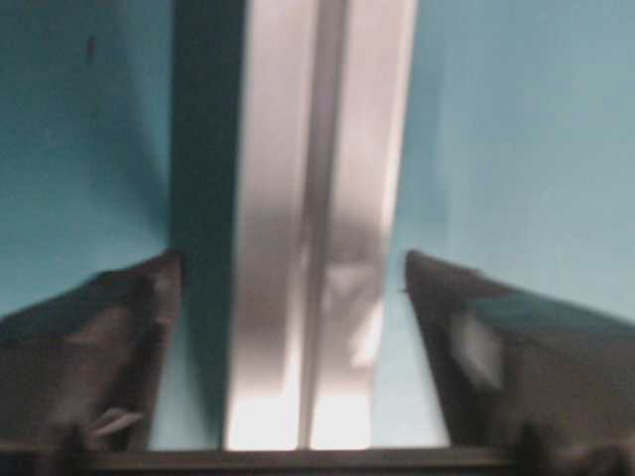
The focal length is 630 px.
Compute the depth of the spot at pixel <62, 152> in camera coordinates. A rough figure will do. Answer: Along the camera's viewing axis, the spot at pixel <62, 152> is 7in out.
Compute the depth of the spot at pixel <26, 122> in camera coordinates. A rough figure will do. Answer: Along the camera's viewing axis, the spot at pixel <26, 122> is 7in out.
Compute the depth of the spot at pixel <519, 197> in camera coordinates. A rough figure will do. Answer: Along the camera's viewing axis, the spot at pixel <519, 197> is 8in out.
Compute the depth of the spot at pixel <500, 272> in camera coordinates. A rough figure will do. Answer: Along the camera's viewing axis, the spot at pixel <500, 272> is 8in out.
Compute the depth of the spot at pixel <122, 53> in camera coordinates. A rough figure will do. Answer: Along the camera's viewing axis, the spot at pixel <122, 53> is 7in out.
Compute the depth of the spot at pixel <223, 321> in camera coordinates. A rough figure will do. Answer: Along the camera's viewing axis, the spot at pixel <223, 321> is 8in out.
